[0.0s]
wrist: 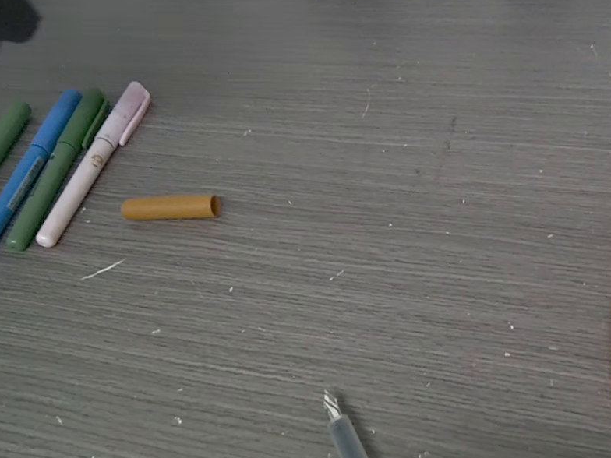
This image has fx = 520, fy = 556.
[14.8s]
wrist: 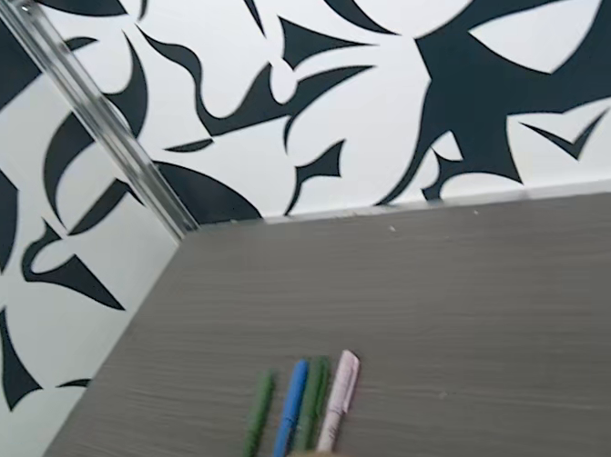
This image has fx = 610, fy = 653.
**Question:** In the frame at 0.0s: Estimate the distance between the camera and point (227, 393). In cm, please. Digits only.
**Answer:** 26.2

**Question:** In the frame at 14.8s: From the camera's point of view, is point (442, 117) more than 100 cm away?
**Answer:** No

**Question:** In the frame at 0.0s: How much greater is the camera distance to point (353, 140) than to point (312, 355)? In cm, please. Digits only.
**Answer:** 9.4

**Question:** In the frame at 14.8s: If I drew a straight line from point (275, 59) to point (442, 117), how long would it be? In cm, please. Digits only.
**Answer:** 20.0

